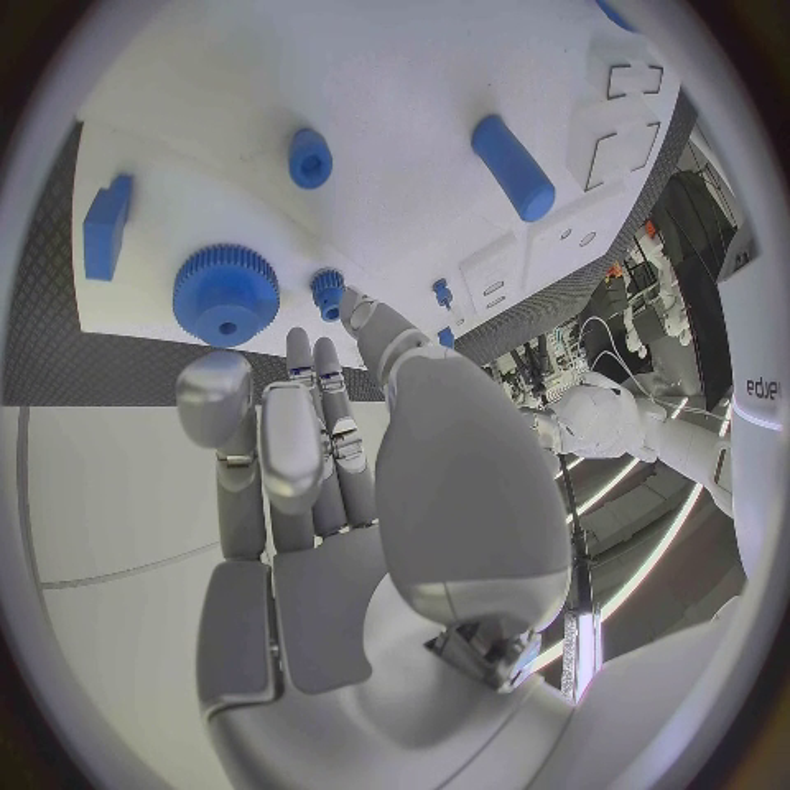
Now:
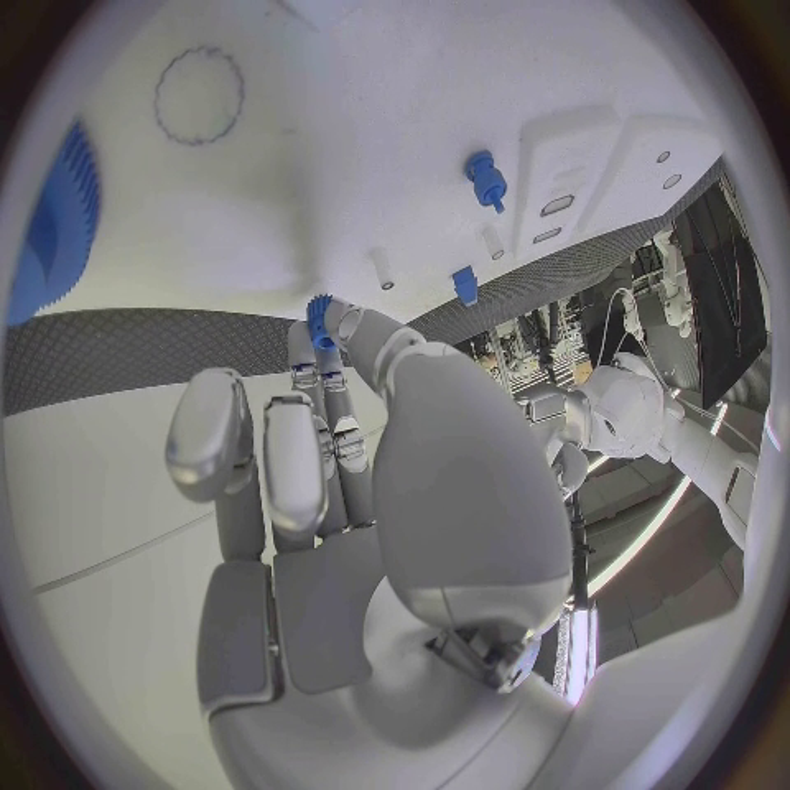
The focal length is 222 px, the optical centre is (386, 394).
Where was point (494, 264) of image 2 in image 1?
[466, 323]
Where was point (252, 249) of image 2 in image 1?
[328, 331]
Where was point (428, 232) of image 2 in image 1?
[417, 316]
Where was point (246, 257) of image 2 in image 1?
[323, 335]
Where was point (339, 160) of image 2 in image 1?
[373, 297]
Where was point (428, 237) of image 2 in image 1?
[417, 318]
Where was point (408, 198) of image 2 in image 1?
[404, 305]
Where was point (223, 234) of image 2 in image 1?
[317, 325]
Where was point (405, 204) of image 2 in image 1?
[403, 307]
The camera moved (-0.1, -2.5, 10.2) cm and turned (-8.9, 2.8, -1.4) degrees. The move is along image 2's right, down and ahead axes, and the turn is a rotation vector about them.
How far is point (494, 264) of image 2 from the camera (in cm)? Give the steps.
Match in image 1: (466, 323)
Lens distortion: too large to triangulate
Depth ≈ 18.2 cm
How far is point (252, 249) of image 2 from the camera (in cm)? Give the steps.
Match in image 1: (328, 331)
Lens distortion: too large to triangulate
Depth ≈ 8.1 cm
